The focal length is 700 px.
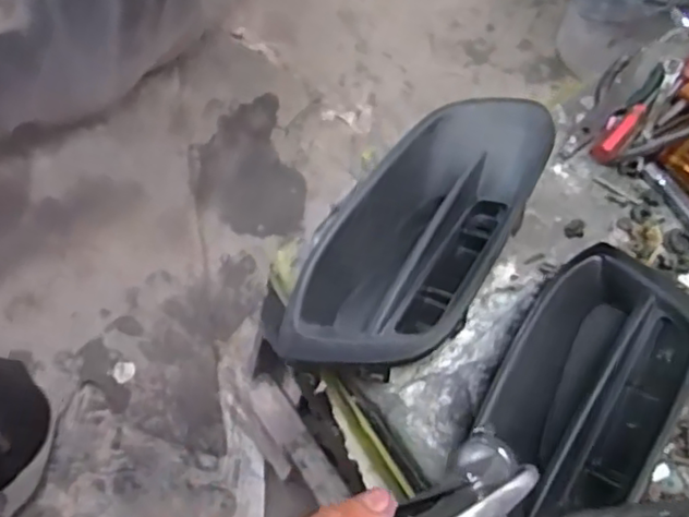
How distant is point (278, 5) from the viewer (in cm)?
182.8

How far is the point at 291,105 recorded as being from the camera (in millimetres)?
1617

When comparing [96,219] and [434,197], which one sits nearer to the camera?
[434,197]

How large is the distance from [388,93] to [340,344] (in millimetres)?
1282

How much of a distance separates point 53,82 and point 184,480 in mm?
769

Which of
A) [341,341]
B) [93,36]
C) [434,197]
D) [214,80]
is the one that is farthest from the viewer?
[214,80]

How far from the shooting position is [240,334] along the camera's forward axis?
1392mm

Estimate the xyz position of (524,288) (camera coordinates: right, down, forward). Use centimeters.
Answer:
(16.1, 2.7, 62.2)

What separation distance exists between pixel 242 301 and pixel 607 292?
3.065 ft

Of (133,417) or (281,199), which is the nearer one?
(133,417)

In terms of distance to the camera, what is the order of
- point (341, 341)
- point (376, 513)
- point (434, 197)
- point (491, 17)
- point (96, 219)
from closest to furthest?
point (376, 513) < point (341, 341) < point (434, 197) < point (96, 219) < point (491, 17)

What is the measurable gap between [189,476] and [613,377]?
92.3 cm

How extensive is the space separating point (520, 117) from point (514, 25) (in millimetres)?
1349

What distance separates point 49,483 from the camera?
1.24 metres

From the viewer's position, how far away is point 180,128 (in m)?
1.62

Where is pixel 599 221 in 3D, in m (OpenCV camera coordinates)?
(0.246, -0.035, 0.670)

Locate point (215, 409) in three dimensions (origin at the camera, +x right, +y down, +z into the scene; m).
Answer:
(-0.247, 0.288, 1.345)

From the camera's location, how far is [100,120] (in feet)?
5.18

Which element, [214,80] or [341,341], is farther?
[214,80]

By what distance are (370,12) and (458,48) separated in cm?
25.1

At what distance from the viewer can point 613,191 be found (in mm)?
683

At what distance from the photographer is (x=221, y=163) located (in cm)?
155.0

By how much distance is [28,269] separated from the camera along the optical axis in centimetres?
137.7
